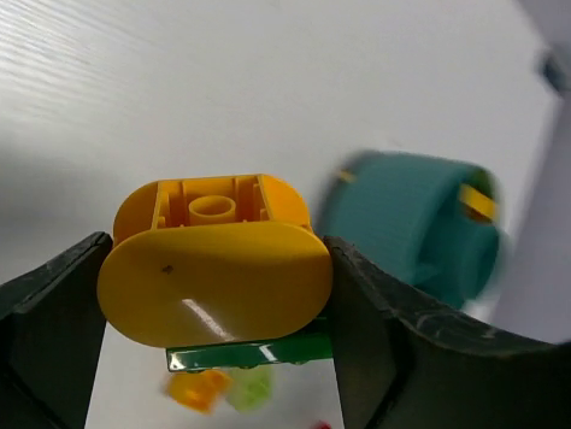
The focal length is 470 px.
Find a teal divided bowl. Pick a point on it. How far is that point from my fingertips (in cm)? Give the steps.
Where the fingertips would meet: pixel (218, 245), depth ≈ 14.9 cm
Teal divided bowl: pixel (395, 206), depth ≈ 34.8 cm
Ahead = object depth - fingertip depth = 34.8 - 14.9 = 19.9 cm
Right of the fingertips ≈ 12.3 cm
Down from the fingertips ≈ -0.6 cm
Straight-line distance = √(ahead² + right² + down²) = √(19.9² + 12.3² + (-0.6)²) = 23.4 cm
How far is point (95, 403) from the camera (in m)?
0.31
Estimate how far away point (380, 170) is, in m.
0.38
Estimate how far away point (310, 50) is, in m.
0.35
